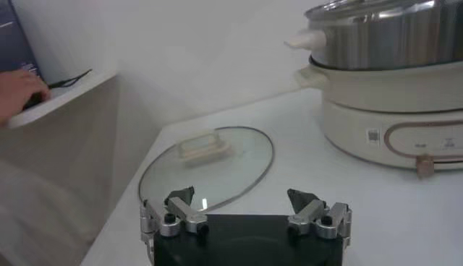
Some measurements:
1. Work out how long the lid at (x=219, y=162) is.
27.3 cm
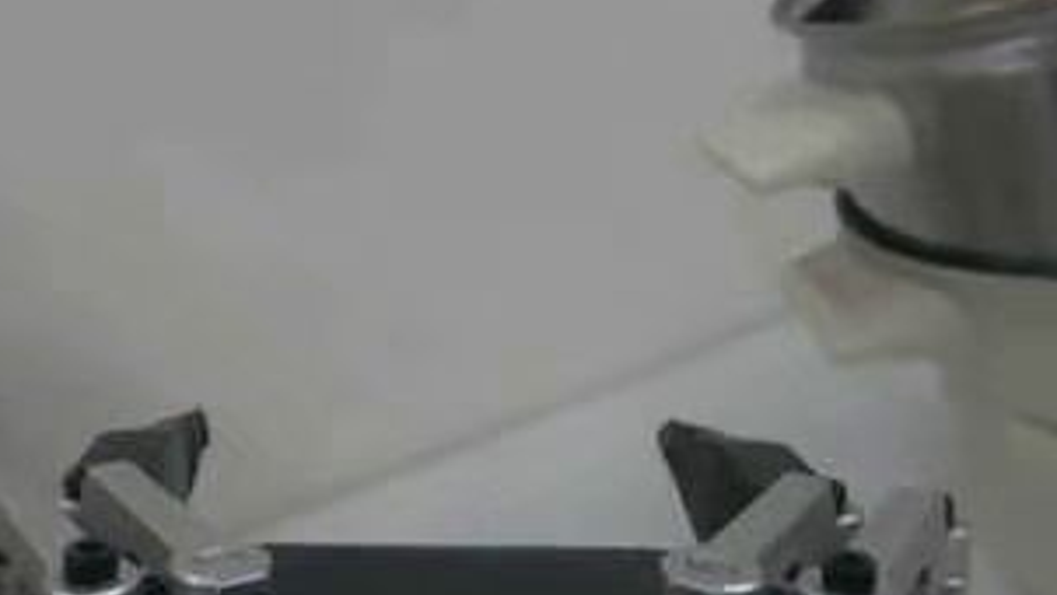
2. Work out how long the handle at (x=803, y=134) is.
6.5 cm
